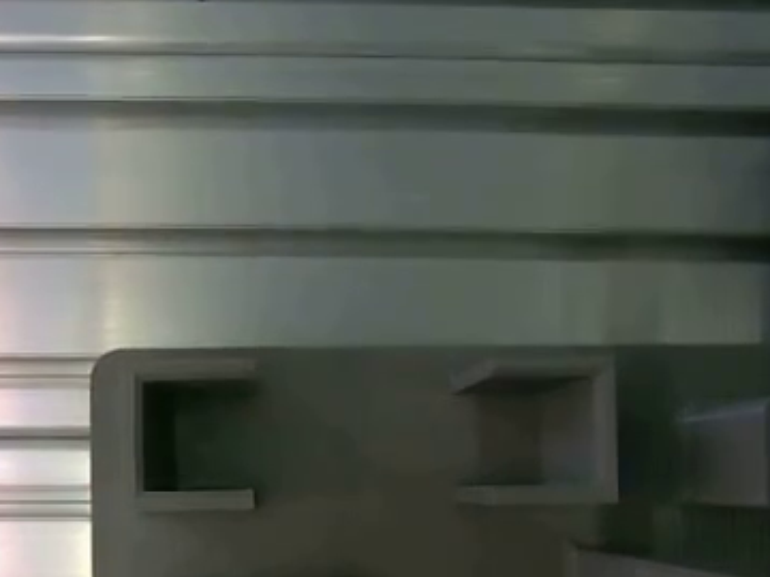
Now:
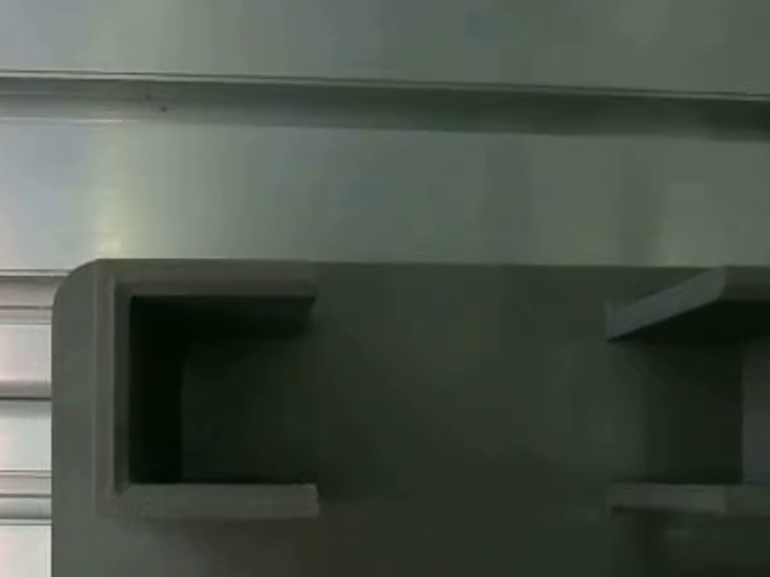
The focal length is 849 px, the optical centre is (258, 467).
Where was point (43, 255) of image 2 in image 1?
[81, 342]
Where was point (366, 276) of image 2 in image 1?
[292, 354]
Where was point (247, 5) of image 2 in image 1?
[211, 175]
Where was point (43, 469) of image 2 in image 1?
[85, 483]
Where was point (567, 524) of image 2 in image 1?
[426, 512]
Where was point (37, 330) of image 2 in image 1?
[77, 392]
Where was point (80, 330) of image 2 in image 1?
[107, 393]
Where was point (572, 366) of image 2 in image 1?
[427, 410]
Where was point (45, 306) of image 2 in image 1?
[83, 376]
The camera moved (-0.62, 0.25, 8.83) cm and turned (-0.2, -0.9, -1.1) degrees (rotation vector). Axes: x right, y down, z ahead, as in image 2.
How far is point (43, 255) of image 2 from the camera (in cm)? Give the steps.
Same point in image 1: (81, 342)
Lens distortion: small
With the camera's turn undone = (81, 342) rotated by (0.2, 0.9, 1.1) degrees = (97, 336)
Disparity in y = 336 − 255 = 81 px
Pixels from centre = 336 − 467 = -131 px
Depth = (focal length × move down − pixels from centre × move ahead) ÷ disparity = (849 × 0.25 − (-131) × 8.83) ÷ 81 = (212.25 − (-1156.73)) ÷ 81 = 1368.98 ÷ 81 = 16.9 cm
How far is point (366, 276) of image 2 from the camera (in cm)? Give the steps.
Same point in image 1: (292, 354)
Lens distortion: small
With the camera's turn undone = (292, 354) rotated by (0.2, 0.9, 1.1) degrees = (308, 352)
Disparity in y = 352 − 276 = 76 px
Pixels from centre = 352 − 467 = -115 px
Depth = (focal length × move down − pixels from centre × move ahead) ÷ disparity = (849 × 0.25 − (-115) × 8.83) ÷ 76 = (212.25 − (-1015.45)) ÷ 76 = 1227.7 ÷ 76 = 16.2 cm
